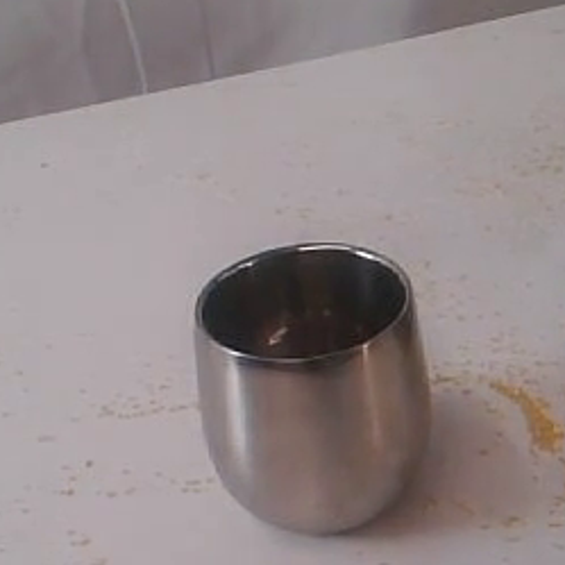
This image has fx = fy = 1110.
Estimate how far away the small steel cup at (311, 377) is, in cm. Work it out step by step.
True size: about 9.2 cm
Endpoints: (295, 245), (331, 531)
Apparent size = sqrt((331 - 295)^2 + (531 - 245)^2) = 288 px
Depth = focal length * true size / apparent size = 1110 * 9.2 / 288 = 35.5 cm
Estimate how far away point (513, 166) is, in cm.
55.0
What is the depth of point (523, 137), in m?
0.57
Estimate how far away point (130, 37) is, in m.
0.73
